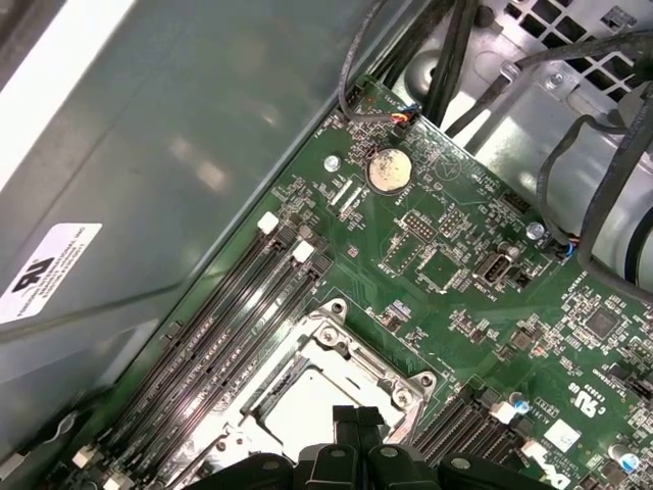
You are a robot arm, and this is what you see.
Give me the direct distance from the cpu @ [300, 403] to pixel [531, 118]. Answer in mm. Approx. 180 mm
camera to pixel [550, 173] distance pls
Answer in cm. Approx. 19.9 cm
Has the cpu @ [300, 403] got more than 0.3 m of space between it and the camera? No
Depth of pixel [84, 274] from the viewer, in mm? Approx. 108 mm
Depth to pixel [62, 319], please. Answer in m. Approx. 0.116 m
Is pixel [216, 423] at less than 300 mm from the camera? Yes
